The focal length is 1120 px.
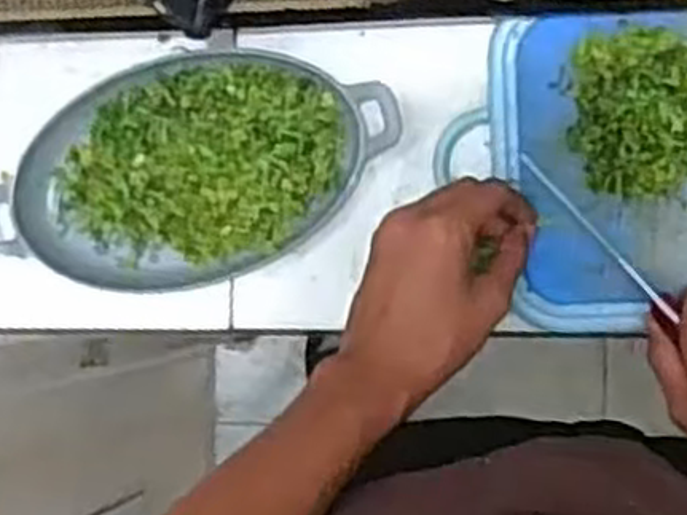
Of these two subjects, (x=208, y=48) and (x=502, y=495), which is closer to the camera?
(x=502, y=495)

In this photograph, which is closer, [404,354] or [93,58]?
[404,354]

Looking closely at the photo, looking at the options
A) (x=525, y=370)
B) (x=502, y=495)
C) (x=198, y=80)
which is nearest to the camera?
(x=502, y=495)

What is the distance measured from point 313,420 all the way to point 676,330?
20.4cm

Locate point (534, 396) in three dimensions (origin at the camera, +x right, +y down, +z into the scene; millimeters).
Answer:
(246, 179, 1433)

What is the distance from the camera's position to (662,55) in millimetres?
617

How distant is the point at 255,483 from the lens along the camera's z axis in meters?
0.499

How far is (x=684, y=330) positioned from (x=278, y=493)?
235 mm

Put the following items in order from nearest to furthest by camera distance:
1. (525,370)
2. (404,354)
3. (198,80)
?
1. (404,354)
2. (198,80)
3. (525,370)

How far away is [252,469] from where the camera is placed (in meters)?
0.504

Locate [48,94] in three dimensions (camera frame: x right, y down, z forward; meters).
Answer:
(-0.183, -0.103, 0.738)

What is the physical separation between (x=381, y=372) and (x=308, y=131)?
0.179 m

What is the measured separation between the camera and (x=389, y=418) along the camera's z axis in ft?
1.840

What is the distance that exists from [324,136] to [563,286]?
170 mm

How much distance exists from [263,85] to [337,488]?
10.55 inches

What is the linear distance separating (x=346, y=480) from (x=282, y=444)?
0.126 ft

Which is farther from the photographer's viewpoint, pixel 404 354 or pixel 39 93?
pixel 39 93

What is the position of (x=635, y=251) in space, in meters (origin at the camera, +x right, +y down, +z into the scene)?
(0.169, -0.003, 0.636)

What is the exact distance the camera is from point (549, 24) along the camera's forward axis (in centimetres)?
64.7

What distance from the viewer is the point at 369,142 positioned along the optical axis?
26.87 inches

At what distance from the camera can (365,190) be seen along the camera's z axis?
69.9 cm

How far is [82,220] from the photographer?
2.378 ft

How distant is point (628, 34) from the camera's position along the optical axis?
63.0 cm
